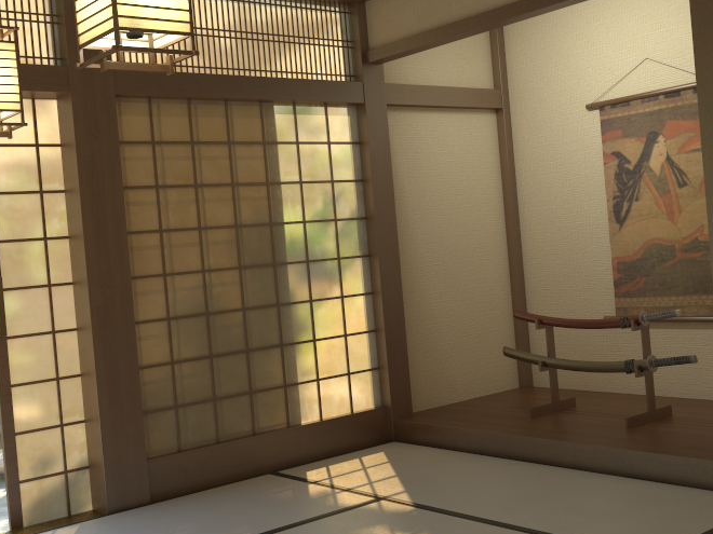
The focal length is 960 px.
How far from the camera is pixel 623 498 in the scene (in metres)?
4.56

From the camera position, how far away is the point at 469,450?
19.1ft

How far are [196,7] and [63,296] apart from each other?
1.86 m

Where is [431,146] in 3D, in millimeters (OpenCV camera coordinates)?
(525, -850, 6750)

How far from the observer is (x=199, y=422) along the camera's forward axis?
18.0 ft

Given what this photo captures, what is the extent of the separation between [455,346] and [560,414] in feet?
3.35

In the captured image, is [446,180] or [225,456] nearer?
[225,456]

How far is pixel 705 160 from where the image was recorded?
451 centimetres

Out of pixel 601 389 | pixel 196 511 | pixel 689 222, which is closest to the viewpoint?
pixel 196 511

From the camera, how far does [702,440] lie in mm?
5058

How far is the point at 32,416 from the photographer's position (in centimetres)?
496

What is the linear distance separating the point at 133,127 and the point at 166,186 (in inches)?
14.8

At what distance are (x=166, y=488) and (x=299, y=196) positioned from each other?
6.39 feet

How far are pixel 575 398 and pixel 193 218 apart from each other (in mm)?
2734

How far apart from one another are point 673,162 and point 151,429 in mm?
3646

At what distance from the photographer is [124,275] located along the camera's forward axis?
201 inches

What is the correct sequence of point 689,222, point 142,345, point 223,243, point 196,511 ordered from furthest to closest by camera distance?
1. point 689,222
2. point 223,243
3. point 142,345
4. point 196,511

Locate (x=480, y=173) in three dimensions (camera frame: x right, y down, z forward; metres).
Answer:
(0.90, -0.69, 7.06)

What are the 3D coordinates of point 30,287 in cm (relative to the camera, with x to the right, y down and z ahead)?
(-171, 11, 497)

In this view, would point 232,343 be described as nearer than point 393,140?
Yes

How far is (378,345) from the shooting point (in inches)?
250

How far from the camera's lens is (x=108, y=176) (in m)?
5.07

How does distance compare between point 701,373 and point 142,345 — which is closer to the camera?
point 142,345
